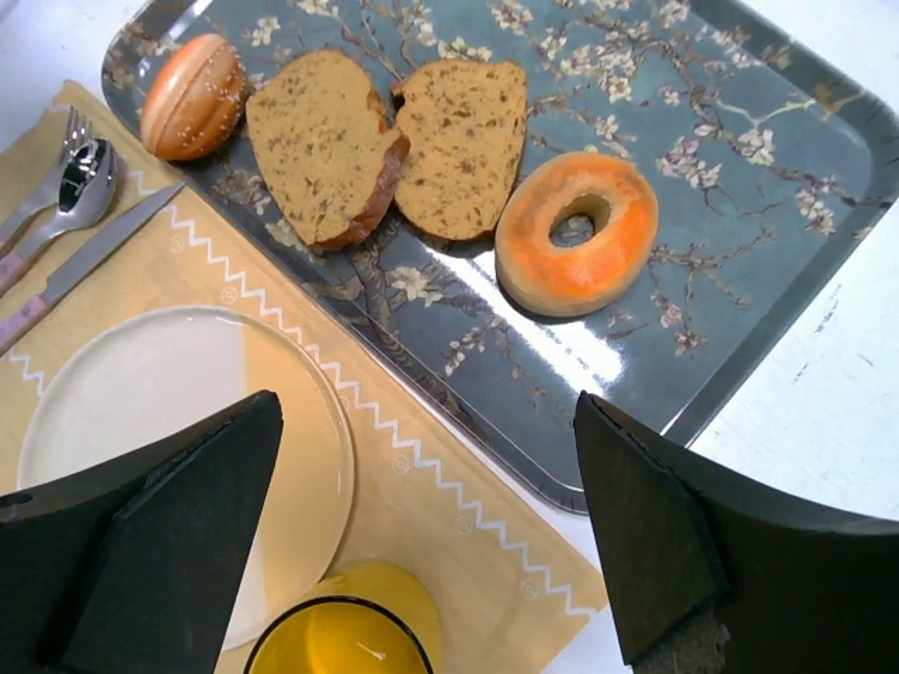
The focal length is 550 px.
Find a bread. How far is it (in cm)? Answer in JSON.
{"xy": [329, 155], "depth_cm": 31.3}
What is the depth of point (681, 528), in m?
0.09
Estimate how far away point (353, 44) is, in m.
0.36
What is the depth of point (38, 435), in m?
0.34
